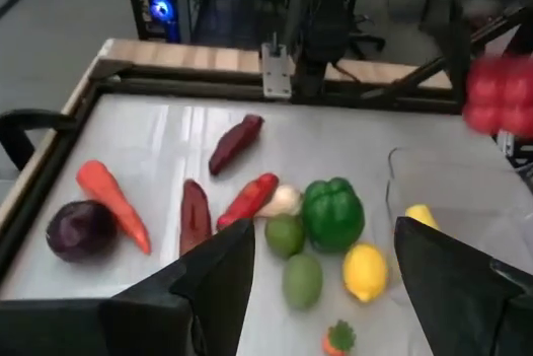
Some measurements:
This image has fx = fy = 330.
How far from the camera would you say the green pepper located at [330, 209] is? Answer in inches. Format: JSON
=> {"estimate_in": 14.6}
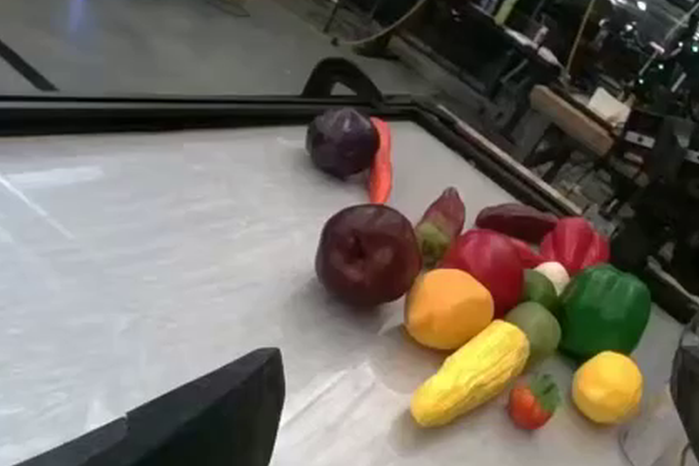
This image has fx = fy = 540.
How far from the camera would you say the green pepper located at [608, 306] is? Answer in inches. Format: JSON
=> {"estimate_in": 17.1}
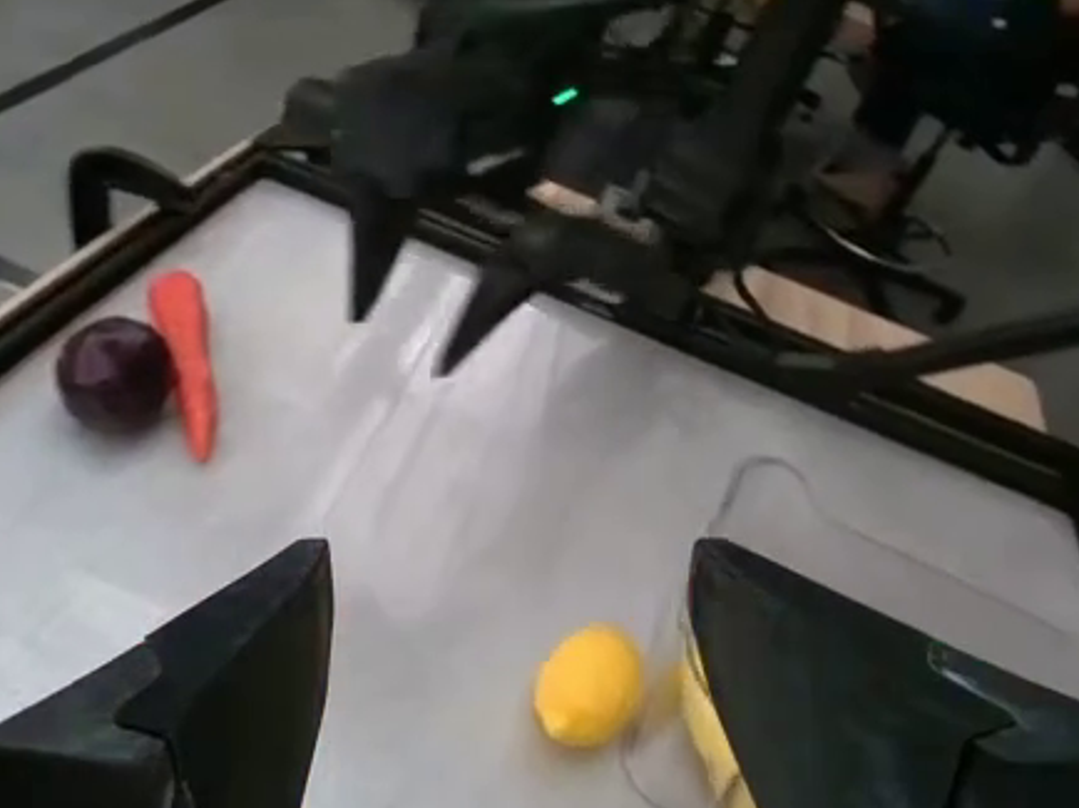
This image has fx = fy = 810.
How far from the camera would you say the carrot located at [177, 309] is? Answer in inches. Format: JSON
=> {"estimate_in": 20.6}
